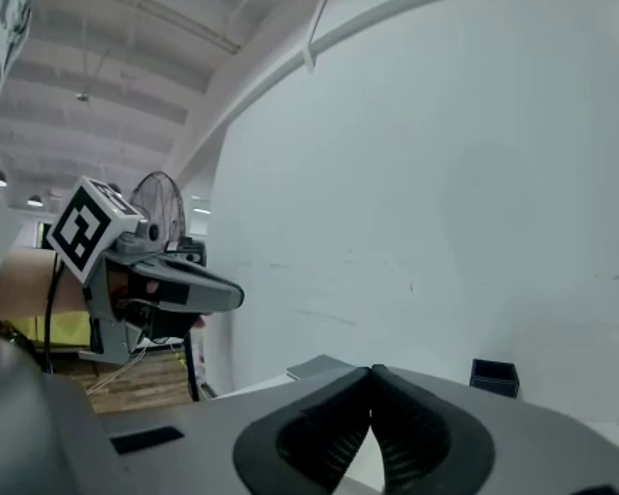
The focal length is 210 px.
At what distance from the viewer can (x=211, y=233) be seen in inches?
63.20

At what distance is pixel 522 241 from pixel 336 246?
0.51m

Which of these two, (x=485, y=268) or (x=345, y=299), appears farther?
(x=345, y=299)

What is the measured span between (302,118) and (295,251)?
24.30 inches

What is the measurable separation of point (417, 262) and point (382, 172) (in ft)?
0.94

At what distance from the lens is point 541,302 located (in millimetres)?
259

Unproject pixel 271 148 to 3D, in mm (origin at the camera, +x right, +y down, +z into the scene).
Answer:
(-215, -512, 1106)

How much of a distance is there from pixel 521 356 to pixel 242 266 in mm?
1182

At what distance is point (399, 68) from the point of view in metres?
0.59

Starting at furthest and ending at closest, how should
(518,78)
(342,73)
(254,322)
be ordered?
1. (254,322)
2. (342,73)
3. (518,78)

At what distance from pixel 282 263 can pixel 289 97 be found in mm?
899

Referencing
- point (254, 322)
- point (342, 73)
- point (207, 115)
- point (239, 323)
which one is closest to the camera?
point (342, 73)

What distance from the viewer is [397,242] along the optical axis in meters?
0.53

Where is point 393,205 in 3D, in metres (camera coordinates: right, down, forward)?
(0.224, -0.117, 0.548)

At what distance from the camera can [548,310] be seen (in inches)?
9.65

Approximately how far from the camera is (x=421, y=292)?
0.46 m

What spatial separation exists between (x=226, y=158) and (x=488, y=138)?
1671 millimetres

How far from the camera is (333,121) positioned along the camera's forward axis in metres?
0.78

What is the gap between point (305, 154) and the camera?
87.6cm

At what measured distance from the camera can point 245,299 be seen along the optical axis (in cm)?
110.2

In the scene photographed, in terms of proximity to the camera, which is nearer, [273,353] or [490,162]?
[490,162]

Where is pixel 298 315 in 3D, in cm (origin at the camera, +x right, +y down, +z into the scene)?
(-4.7, 24.8, 78.7)

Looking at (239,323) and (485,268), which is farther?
(239,323)
